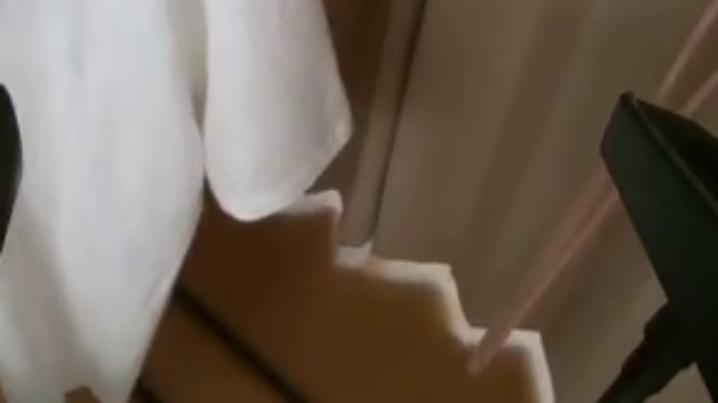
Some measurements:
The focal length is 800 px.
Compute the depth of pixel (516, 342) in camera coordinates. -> 1.34 meters.
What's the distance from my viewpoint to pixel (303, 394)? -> 1.23 meters.
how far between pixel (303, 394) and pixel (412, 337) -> 0.20 meters.
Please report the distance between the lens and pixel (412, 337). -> 1.32 meters.
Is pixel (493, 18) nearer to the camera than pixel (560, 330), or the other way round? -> Pixel (493, 18).
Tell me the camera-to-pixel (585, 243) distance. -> 1.10 meters.
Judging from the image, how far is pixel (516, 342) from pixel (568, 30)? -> 0.62 meters.
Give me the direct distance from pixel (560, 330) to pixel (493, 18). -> 0.55 meters.
